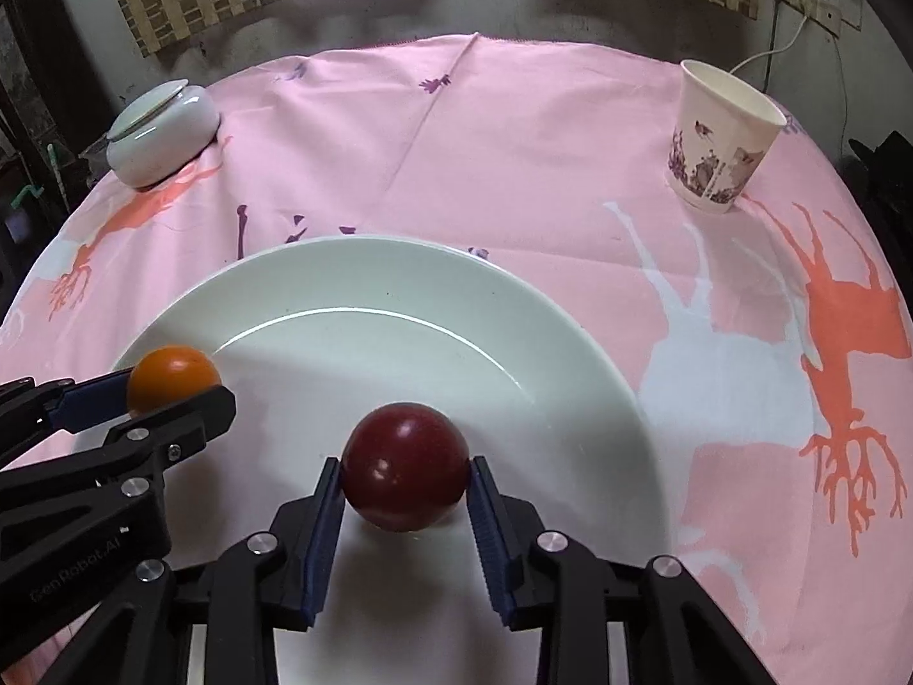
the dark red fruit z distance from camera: 0.11 meters
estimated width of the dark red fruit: 0.04 meters
